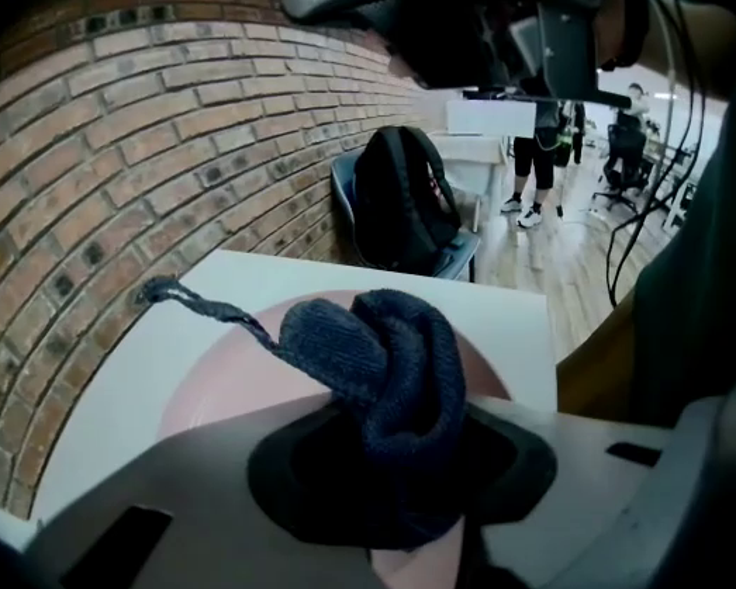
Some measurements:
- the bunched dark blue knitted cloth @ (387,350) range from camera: 0.089 meters
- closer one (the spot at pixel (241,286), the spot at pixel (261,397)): the spot at pixel (261,397)
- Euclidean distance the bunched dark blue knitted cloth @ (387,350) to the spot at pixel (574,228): 2.508 meters
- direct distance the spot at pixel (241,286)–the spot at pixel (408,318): 0.292 meters
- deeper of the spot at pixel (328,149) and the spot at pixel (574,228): the spot at pixel (574,228)
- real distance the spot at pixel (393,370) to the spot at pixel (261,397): 0.138 meters
